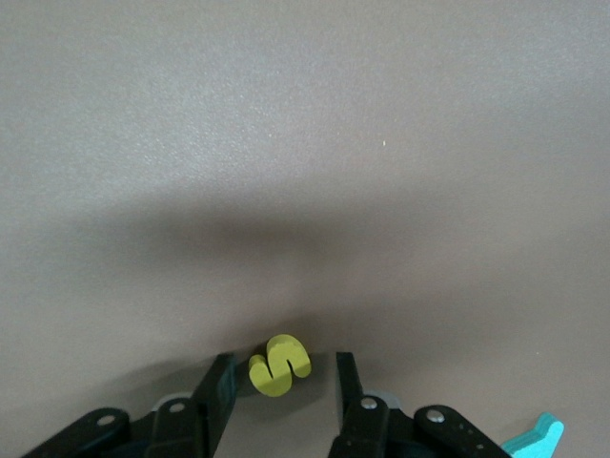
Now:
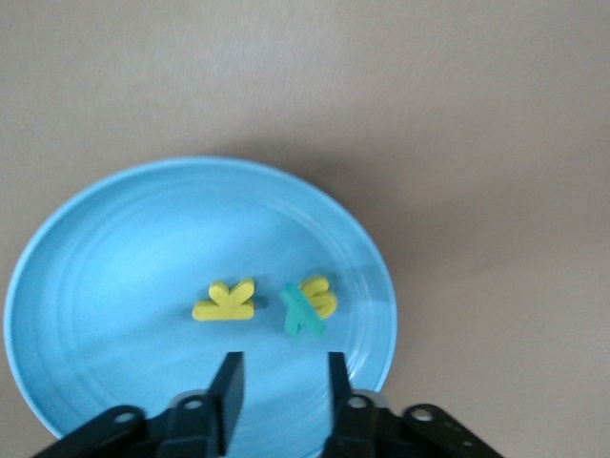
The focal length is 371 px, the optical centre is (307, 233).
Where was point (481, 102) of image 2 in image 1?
[121, 379]
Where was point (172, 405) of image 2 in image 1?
on the gripper
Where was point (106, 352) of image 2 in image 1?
out of view
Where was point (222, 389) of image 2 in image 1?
on the gripper
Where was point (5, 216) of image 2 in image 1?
out of view
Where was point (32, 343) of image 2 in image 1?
out of view
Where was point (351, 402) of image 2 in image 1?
on the gripper
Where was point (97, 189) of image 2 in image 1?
out of view
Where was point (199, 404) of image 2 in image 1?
on the gripper
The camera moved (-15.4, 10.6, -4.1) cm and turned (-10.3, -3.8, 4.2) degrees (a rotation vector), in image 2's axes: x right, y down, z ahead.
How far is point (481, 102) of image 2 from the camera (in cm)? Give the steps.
In image 1: (121, 379)
Lens distortion: small
With the camera's turn undone = (121, 379) rotated by (10.3, 3.8, -4.2) degrees = (168, 314)
Parallax in x = 168 - 481 = -313 px
Pixels from centre = 168 - 307 = -139 px
Depth = (focal length * move right - pixels from centre * move ahead) / parallax = (371 * (-15.4) - (-139) * (-4.1)) / (-313) = (-5713.4 - 569.9) / (-313) = -6283.3 / (-313) = 20.1 cm
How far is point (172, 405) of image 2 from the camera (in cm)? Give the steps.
In image 1: it moves with the camera, so can't triangulate
Estimated depth ≈ 11.7 cm
